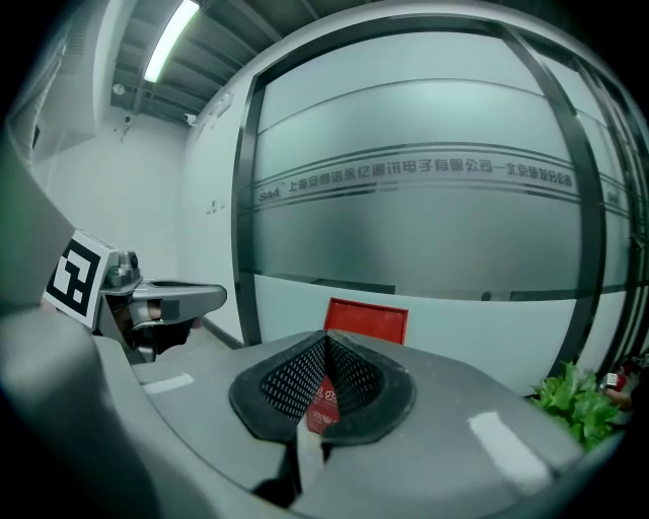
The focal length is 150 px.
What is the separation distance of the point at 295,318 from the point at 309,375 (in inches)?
36.83

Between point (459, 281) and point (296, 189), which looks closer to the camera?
point (459, 281)

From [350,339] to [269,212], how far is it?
99.6cm

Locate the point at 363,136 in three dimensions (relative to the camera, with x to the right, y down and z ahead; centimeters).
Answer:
(19.0, -59.9, 62.8)

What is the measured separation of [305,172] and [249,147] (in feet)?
1.94

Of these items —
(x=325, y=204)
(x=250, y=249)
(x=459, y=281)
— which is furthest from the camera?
(x=250, y=249)

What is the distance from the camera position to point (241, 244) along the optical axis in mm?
1014

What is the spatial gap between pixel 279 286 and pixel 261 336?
1.780 feet

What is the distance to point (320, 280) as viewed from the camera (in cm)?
82.7

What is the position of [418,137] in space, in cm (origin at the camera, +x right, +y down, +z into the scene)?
(41.8, -54.1, 51.9)

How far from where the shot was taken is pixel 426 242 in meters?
0.57

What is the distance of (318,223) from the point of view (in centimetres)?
79.3

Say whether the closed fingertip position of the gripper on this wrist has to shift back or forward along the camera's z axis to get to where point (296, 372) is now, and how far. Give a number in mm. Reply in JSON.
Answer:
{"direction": "back", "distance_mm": 30}

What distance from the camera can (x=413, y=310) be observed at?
628mm

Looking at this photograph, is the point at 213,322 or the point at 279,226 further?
the point at 213,322

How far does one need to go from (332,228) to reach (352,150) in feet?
1.34

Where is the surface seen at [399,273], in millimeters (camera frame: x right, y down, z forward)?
(330, 68, 643)

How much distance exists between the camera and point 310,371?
0.285 feet

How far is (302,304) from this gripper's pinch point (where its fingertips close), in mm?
841

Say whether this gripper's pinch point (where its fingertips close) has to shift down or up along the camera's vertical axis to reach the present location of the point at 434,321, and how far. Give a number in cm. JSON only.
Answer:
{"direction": "down", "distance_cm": 24.0}

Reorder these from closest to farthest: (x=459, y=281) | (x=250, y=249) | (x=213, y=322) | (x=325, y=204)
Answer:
(x=459, y=281) < (x=325, y=204) < (x=250, y=249) < (x=213, y=322)

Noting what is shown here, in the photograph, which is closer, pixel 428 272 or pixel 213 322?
pixel 428 272

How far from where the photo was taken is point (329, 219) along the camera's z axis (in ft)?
2.51

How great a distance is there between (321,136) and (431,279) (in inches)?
36.00

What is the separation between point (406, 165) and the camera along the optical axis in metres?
0.57

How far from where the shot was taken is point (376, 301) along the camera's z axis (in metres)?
0.70

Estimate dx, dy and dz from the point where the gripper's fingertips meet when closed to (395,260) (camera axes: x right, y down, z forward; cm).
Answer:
(32.1, -4.4, 53.7)
